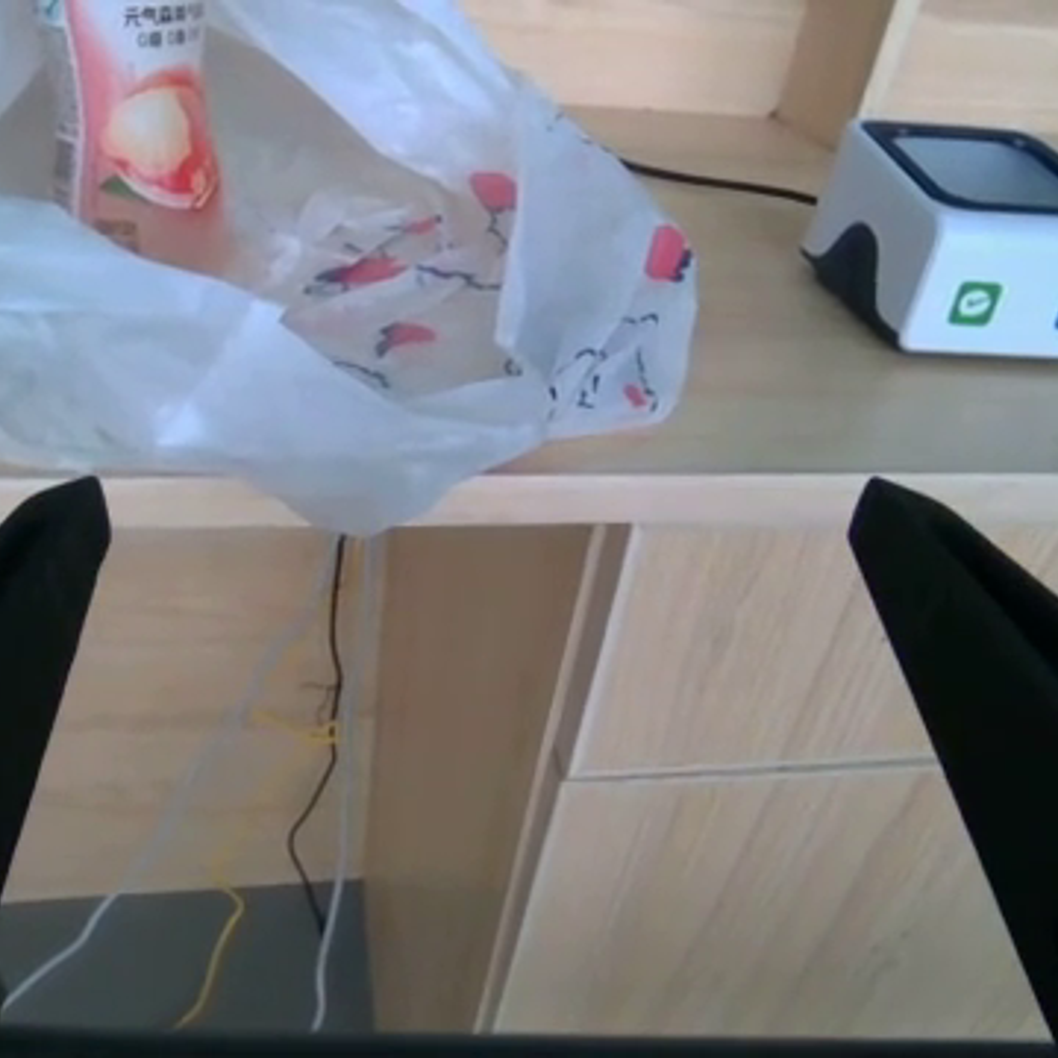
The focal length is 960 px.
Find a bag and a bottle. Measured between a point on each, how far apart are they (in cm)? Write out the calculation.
Bag: pixel (448, 321), depth ≈ 37.9 cm
Bottle: pixel (139, 166), depth ≈ 35.2 cm
Difference in the image plane ≈ 12.6 cm
Depth difference = 37.9 − 35.2 = 2.7 cm
Straight-line distance = √(difference in the image plane² + depth difference²) = √(12.6² + 2.7²) = 12.9 cm
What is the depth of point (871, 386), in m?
0.377
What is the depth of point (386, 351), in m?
0.363
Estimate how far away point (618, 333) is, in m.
0.333
